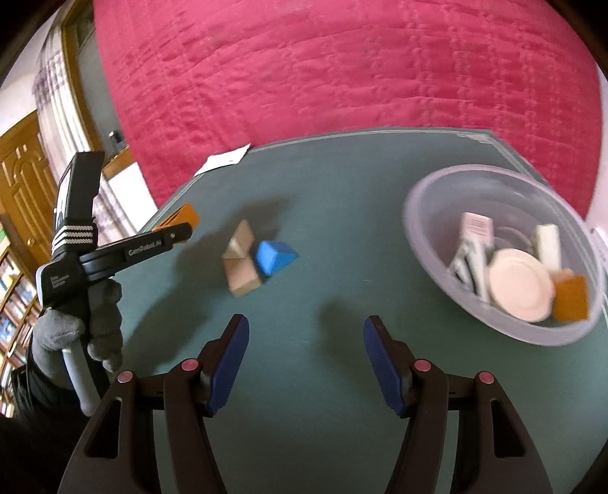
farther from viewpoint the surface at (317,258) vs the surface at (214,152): the surface at (214,152)
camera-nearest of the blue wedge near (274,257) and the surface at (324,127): the blue wedge near (274,257)
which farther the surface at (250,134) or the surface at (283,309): the surface at (250,134)
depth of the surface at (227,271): 0.223 metres
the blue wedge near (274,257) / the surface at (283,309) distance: 0.051 metres
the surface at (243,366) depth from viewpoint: 0.161 metres
